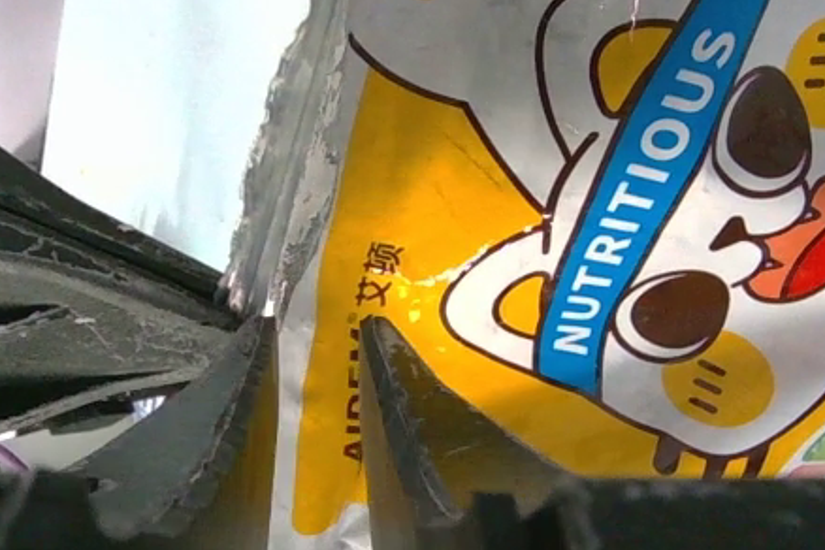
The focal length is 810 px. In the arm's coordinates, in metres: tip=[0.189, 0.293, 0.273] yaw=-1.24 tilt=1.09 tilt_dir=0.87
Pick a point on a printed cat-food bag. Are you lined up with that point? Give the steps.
Printed cat-food bag: at (688, 57)
Where the gripper would land if lowered vertically: (454, 316)
Gap right in the picture ≈ 0.046 m
Gap up in the picture ≈ 0.052 m
Picture right, in the arm's axes = (cos(yaw), sin(yaw)) = (cos(-1.24), sin(-1.24)) = (0.325, -0.946)
Picture up, in the arm's axes = (-sin(yaw), cos(yaw)) = (0.946, 0.325)
Move = gap right * picture right + gap up * picture up = 0.046 * (0.325, -0.946) + 0.052 * (0.946, 0.325) = (0.064, -0.027) m
Target = tip + move = (0.189, 0.293) + (0.064, -0.027) = (0.253, 0.266) m
Length of the move = sqrt(0.064^2 + (-0.027)^2) = 0.069 m
Lined up (within 0.02 m)? 0.069 >= 0.02, so no
